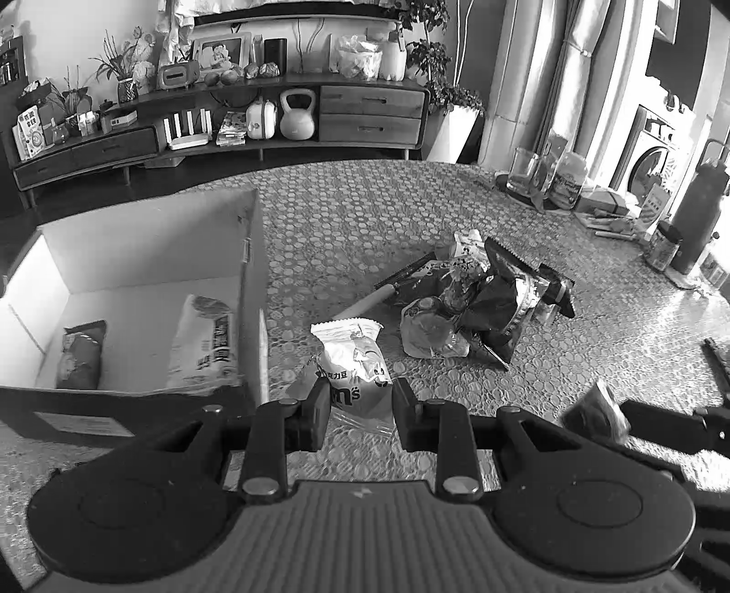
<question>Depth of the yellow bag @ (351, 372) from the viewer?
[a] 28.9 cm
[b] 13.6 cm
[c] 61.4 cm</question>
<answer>[b] 13.6 cm</answer>
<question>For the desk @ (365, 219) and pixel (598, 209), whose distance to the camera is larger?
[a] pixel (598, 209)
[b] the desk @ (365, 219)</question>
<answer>[a] pixel (598, 209)</answer>
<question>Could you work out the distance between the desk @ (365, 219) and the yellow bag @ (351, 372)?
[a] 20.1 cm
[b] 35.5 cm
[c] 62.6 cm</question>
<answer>[b] 35.5 cm</answer>
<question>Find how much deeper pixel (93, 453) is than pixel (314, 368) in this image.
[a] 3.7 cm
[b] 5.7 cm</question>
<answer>[b] 5.7 cm</answer>
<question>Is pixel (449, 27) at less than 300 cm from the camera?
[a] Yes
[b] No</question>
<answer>[a] Yes</answer>
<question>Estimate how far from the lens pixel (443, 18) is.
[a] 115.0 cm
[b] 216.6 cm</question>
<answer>[a] 115.0 cm</answer>
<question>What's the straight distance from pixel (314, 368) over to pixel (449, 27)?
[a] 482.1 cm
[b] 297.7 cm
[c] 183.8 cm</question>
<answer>[c] 183.8 cm</answer>
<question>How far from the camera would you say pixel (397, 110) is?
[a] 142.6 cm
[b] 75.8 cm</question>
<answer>[a] 142.6 cm</answer>
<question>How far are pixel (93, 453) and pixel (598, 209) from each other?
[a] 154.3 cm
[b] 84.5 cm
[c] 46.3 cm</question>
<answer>[b] 84.5 cm</answer>
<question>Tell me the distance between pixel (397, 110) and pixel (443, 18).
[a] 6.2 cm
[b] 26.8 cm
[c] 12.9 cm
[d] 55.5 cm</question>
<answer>[d] 55.5 cm</answer>
